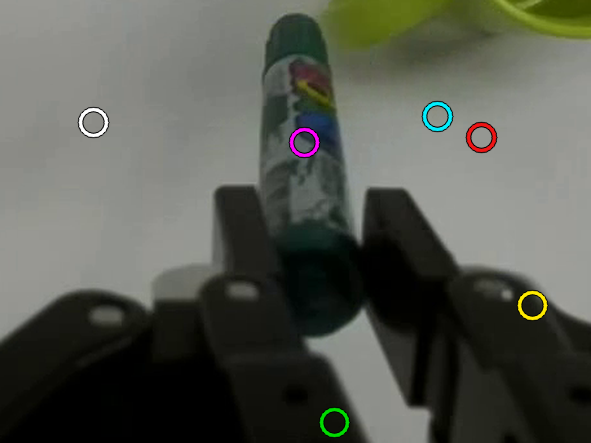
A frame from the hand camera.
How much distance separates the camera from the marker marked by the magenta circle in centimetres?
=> 19.4 cm.
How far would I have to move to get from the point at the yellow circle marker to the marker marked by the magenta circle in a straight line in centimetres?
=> 7.3 cm.
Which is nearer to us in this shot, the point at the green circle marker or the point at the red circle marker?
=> The point at the green circle marker.
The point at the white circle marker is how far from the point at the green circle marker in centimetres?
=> 28.6 cm.
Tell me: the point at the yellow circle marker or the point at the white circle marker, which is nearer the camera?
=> The point at the yellow circle marker.
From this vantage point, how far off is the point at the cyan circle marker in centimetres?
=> 38.2 cm.
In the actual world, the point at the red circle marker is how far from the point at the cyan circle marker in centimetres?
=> 1.9 cm.
